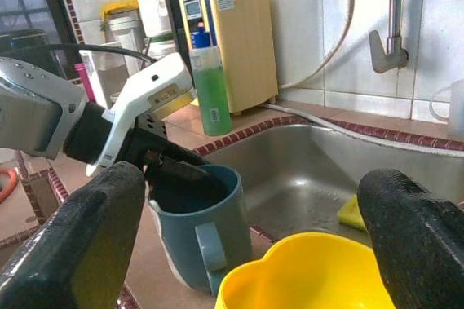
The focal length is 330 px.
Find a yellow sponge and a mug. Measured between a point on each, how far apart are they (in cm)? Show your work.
Yellow sponge: at (349, 215), depth ≈ 58.4 cm
Mug: at (205, 242), depth ≈ 23.0 cm
Offset in the image plane ≈ 24.0 cm
Depth offset = 58.4 - 23.0 = 35.4 cm
Straight-line distance = √(offset in the image plane² + depth offset²) = √(24.0² + 35.4²) = 42.8 cm
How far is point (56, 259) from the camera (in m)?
0.057
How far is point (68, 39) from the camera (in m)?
1.103
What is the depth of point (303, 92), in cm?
77.5
